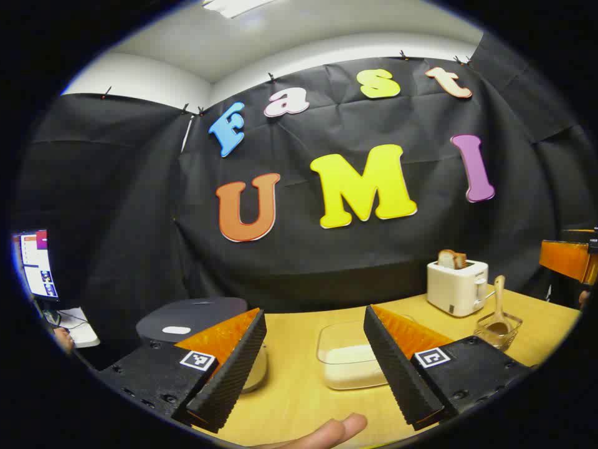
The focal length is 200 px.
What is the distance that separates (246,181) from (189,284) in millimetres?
611

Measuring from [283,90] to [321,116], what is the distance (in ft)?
1.079

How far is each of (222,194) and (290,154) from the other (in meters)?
0.354

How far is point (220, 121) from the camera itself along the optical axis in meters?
0.886

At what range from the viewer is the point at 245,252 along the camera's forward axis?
0.730 m

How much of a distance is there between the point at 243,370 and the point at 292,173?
708 mm

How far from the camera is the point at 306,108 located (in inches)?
27.97

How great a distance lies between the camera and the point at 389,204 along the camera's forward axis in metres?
0.572

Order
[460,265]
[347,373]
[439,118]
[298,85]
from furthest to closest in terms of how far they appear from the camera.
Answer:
[298,85]
[439,118]
[460,265]
[347,373]

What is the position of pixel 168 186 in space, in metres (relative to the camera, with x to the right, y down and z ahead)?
(-0.688, -0.222, 0.854)

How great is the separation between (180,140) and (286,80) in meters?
0.707

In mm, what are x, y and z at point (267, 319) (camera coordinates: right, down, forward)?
(-122, 390, 638)

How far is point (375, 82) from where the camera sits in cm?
58.9

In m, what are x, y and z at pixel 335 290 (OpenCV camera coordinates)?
(0.123, 0.260, 0.643)

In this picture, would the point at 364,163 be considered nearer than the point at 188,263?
Yes

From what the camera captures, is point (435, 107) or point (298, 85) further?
point (298, 85)

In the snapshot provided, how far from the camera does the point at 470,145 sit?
1.384ft

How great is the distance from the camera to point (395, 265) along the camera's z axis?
1.884ft

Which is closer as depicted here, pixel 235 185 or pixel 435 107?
pixel 435 107

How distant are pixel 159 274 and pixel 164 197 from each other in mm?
419

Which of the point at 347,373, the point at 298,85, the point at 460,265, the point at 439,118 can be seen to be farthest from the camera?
the point at 298,85

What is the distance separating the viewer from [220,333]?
102 mm

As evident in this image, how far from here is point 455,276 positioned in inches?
13.99
